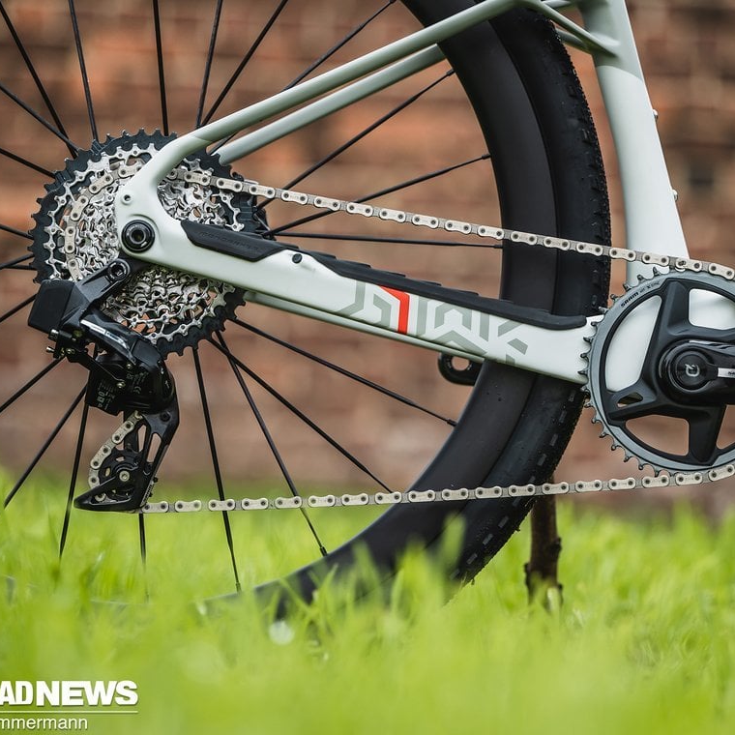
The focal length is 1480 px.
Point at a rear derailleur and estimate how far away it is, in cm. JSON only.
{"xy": [112, 384], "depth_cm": 107.0}
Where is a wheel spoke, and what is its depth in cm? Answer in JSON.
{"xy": [217, 466], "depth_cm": 116.5}
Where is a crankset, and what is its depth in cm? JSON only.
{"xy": [722, 376], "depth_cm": 107.8}
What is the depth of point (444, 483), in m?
1.10
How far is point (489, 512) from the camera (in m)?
1.09
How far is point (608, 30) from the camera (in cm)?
111.8
